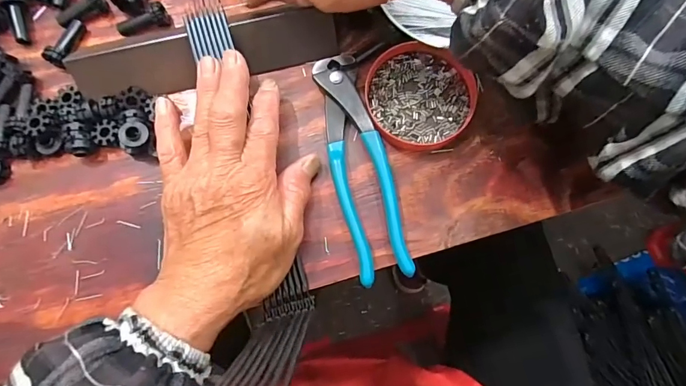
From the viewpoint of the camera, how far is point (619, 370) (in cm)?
85.3

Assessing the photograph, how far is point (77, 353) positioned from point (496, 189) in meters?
0.27

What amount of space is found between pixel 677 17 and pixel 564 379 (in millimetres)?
396

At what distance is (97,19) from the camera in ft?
1.08

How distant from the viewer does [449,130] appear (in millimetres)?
296

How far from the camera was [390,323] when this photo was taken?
1.02 m

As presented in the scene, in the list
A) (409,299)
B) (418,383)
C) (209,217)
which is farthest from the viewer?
(409,299)

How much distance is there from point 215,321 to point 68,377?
2.75 inches

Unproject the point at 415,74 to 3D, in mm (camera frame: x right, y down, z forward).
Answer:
(56, -91, 306)

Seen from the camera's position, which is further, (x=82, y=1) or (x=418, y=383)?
(x=418, y=383)

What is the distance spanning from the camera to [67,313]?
28.6 centimetres

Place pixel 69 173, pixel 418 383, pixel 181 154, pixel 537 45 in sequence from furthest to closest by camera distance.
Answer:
pixel 418 383 → pixel 69 173 → pixel 181 154 → pixel 537 45

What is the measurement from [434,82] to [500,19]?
12.0 centimetres

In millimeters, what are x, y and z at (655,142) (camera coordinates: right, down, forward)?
(155, -25, 195)

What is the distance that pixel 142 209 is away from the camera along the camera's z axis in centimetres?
29.9

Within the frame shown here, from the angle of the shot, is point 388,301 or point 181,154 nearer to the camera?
point 181,154

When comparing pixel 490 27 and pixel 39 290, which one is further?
pixel 39 290

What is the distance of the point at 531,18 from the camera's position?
0.571ft

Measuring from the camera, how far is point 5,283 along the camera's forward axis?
29.4 centimetres

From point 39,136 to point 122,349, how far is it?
0.567ft

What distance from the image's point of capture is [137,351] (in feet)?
0.72

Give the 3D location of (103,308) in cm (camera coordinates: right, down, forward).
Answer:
(-16.0, 7.7, 28.5)

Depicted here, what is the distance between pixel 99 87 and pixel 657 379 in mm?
1077
